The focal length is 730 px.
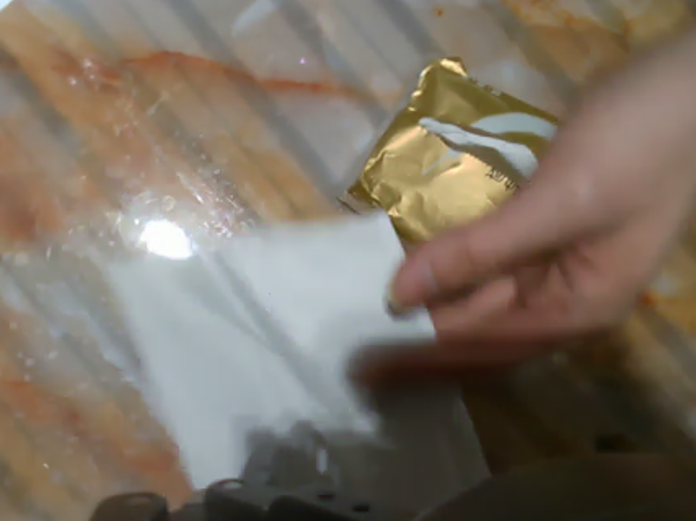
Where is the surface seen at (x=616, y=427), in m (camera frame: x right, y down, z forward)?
(0.146, 0.091, 0.409)

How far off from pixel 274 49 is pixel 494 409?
22.7cm

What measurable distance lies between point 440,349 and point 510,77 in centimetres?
18.0

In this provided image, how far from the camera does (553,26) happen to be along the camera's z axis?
1.369 feet

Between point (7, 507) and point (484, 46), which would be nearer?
point (7, 507)

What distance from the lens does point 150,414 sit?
1.243ft

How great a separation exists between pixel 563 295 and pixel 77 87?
0.879 feet

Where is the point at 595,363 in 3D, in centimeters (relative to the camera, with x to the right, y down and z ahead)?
(13.4, 5.6, 40.9)

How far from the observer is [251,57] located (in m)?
0.397

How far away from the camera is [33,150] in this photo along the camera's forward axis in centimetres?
38.0

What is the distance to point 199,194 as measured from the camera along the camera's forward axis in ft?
1.275

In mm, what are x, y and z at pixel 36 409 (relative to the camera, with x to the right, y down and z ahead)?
(-161, 77, 372)

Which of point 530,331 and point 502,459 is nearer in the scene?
point 530,331

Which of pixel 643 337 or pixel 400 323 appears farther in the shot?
pixel 643 337

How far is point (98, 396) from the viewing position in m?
0.376

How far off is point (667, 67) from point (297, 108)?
20.2 cm

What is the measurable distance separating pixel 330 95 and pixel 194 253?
0.112m

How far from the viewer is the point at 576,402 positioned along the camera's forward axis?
1.334ft

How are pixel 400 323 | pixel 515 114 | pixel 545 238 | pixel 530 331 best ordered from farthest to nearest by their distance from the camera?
pixel 515 114 → pixel 400 323 → pixel 530 331 → pixel 545 238

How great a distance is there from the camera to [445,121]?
1.146 feet

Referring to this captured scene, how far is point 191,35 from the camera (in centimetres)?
39.4

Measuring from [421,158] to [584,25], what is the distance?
5.63 inches

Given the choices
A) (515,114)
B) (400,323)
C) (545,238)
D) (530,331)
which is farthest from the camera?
(515,114)
